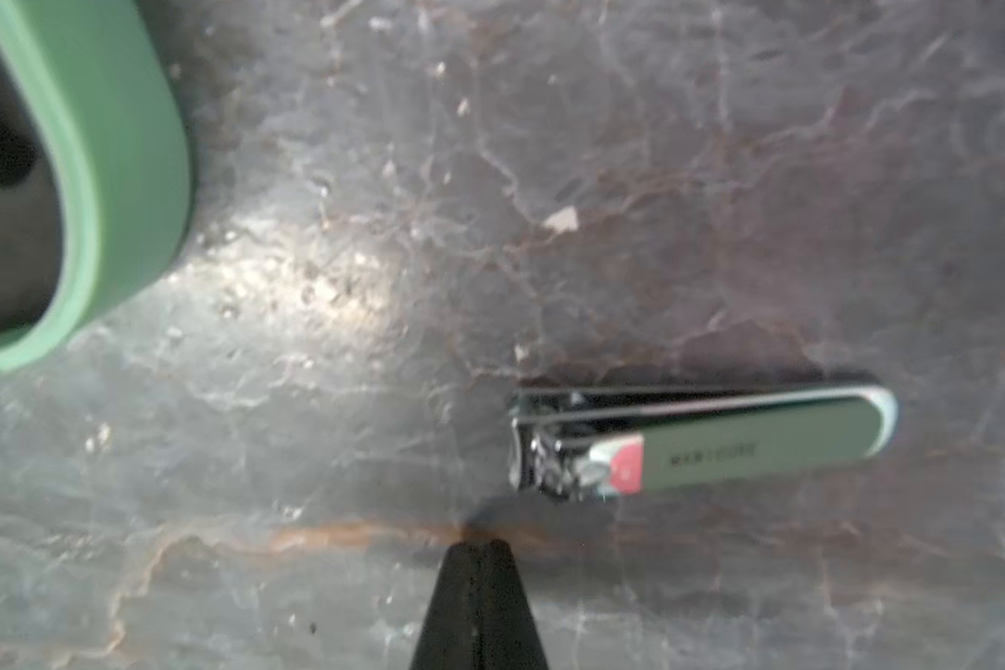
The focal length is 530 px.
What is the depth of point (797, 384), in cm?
8.2
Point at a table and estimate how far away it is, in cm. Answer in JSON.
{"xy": [803, 72], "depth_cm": 6.8}
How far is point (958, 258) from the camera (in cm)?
7.4
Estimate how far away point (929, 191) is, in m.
0.071
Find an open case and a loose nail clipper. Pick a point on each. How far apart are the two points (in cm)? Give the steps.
Open case: at (110, 153), depth ≈ 6.6 cm
Loose nail clipper: at (703, 441), depth ≈ 7.7 cm
Difference across the image ≈ 8.6 cm
Depth difference = 7.7 - 6.6 = 1.1 cm
Straight-line distance = sqrt(difference across the image^2 + depth difference^2) = sqrt(8.6^2 + 1.1^2) = 8.7 cm
